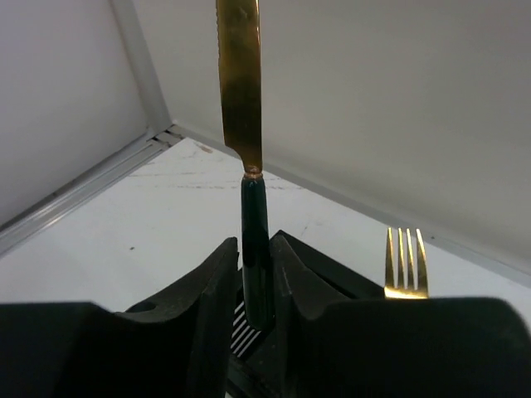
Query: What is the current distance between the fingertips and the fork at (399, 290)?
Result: The fork at (399, 290) is 3.7in away.
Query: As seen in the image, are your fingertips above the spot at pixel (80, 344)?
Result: Yes.
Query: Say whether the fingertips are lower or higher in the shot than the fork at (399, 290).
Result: The fingertips are higher in the shot.
